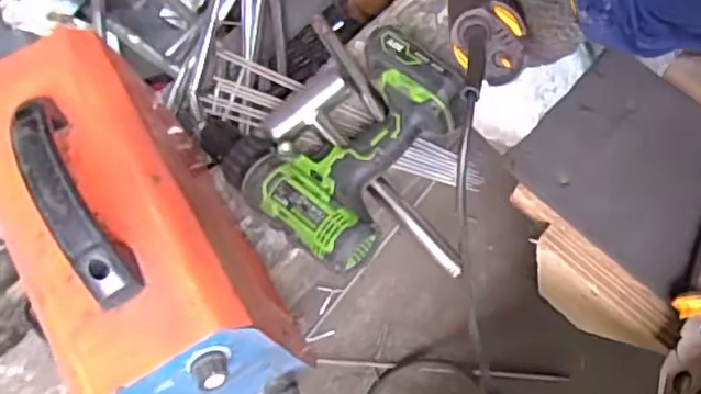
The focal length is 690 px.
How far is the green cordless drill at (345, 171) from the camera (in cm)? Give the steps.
Endpoints: (397, 30), (266, 220)
Actual size ≈ 23.7 cm
Size in the image = √((397 − 266)² + (220 − 30)²) = 231 px
Depth = focal length × actual size / size in the image = 690 × 23.7 / 231 = 70.8 cm
